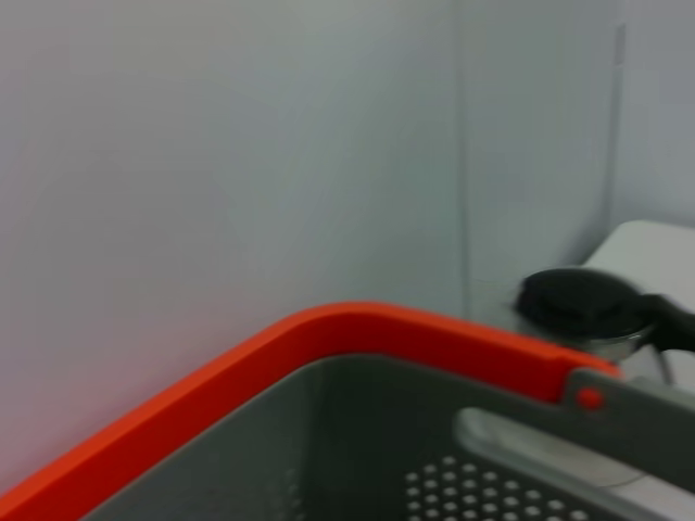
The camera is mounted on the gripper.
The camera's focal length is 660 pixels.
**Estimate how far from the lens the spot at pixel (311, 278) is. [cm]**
34 centimeters.

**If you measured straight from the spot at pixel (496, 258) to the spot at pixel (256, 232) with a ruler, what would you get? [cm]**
28 centimeters.

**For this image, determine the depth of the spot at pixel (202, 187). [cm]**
27 centimeters.

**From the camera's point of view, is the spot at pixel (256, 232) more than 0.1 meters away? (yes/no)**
Yes.

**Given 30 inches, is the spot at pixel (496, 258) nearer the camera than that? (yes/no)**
Yes.

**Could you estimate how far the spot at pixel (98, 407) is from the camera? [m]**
0.26 meters.

